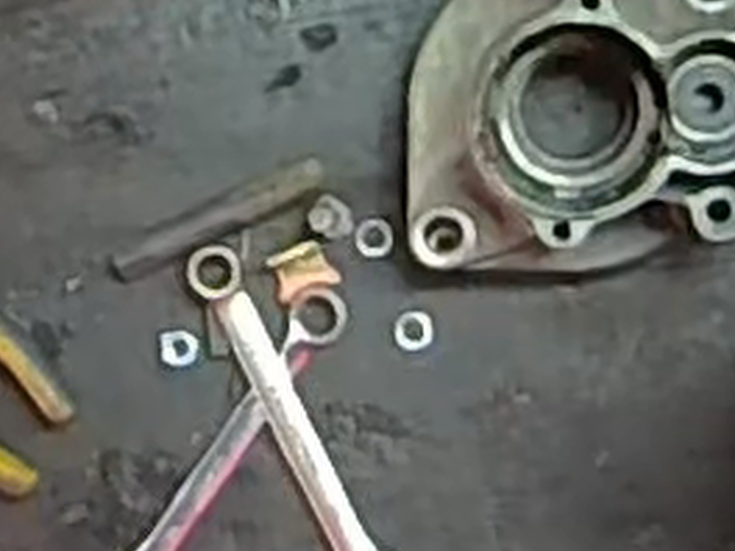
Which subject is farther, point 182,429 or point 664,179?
point 182,429

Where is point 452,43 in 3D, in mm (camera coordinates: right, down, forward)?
(28, -77, 583)

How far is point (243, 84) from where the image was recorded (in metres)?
0.61

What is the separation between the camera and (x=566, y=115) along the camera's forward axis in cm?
61.0

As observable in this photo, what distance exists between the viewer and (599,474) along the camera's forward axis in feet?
2.05

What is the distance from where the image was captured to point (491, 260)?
59.2 centimetres

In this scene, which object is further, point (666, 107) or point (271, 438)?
point (271, 438)

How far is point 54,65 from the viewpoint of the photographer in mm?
619

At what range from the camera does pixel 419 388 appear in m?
0.63

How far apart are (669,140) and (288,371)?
0.16 meters

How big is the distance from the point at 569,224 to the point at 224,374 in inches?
5.69

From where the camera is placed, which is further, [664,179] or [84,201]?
[84,201]

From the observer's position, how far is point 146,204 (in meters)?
0.63

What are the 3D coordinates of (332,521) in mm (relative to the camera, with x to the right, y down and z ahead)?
(-13, 89, 628)

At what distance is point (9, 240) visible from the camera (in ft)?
2.07

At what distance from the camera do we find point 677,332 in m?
0.61

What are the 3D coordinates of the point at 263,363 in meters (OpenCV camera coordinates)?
(-0.038, 0.032, 0.624)

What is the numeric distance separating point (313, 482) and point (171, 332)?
7.5 centimetres

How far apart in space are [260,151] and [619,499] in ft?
0.59

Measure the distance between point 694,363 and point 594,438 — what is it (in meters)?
0.04

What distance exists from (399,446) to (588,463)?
6.8 cm
